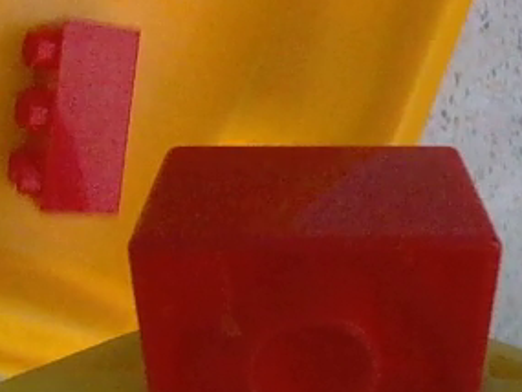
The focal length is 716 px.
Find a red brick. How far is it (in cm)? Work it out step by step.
Pixel: (314, 295)
Opposite edges: (143, 348), (486, 348)
Apparent size = 486 - 143 = 343 px
Real size ≈ 3.0 cm
Depth = focal length · real size / apparent size = 716 · 3.0 / 343 = 6.3 cm
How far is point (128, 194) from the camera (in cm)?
21.5
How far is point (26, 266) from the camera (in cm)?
19.3
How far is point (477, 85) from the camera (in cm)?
29.8
